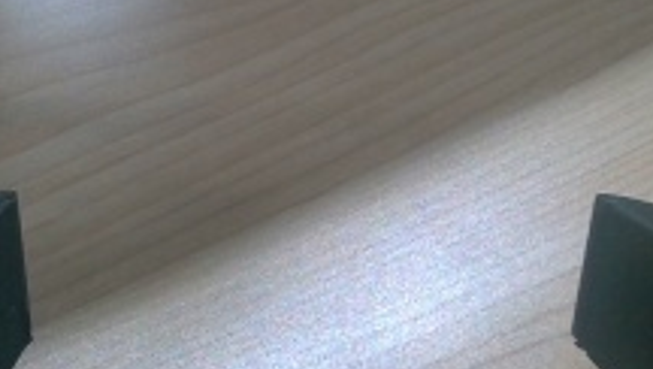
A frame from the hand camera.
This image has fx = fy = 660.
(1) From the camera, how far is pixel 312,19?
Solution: About 7 in
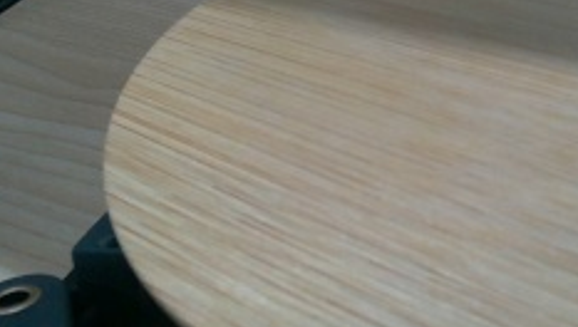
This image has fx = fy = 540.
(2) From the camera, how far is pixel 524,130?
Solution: About 3 in
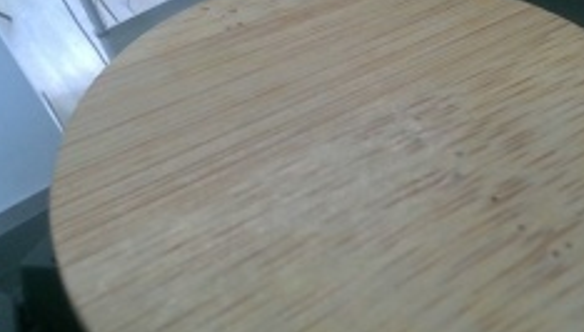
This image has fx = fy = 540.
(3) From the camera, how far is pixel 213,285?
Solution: About 2 in
